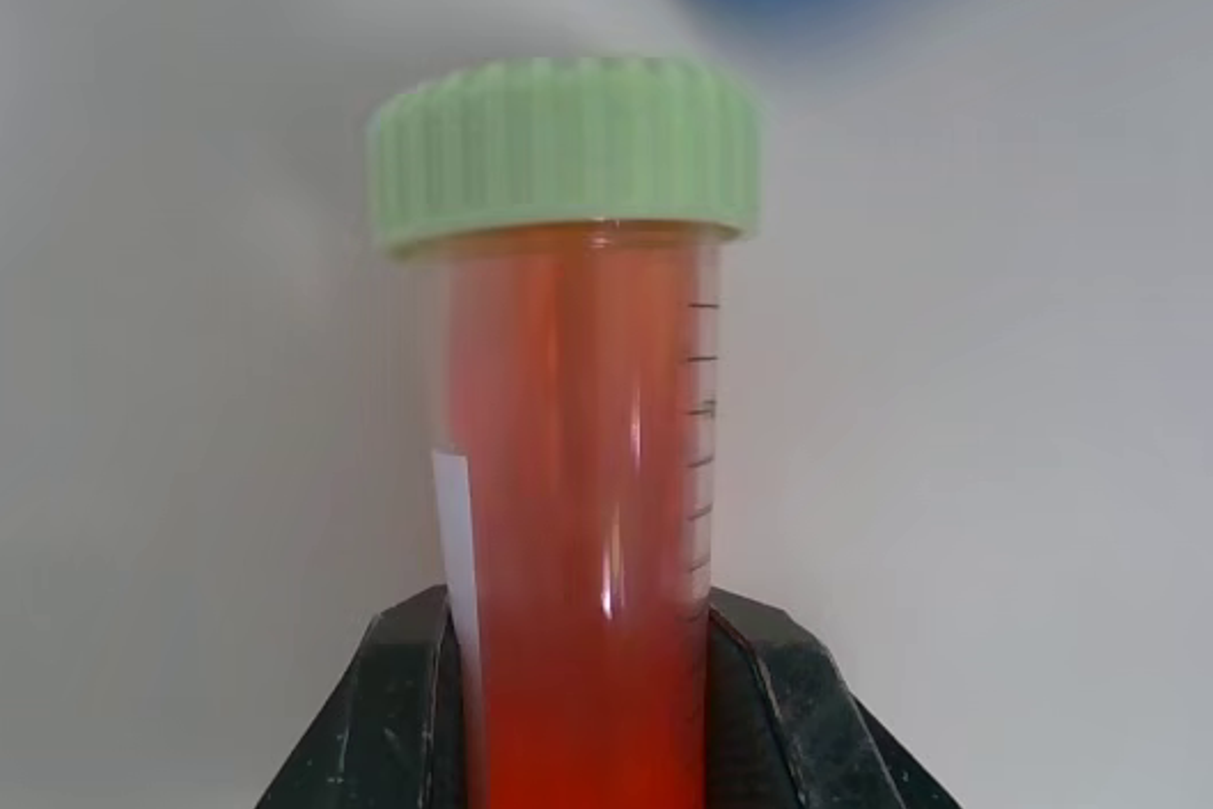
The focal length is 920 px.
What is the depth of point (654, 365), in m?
0.073
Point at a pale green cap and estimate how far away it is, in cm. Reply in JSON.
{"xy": [507, 143], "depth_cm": 6.5}
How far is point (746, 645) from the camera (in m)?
0.076
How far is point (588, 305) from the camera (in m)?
0.071
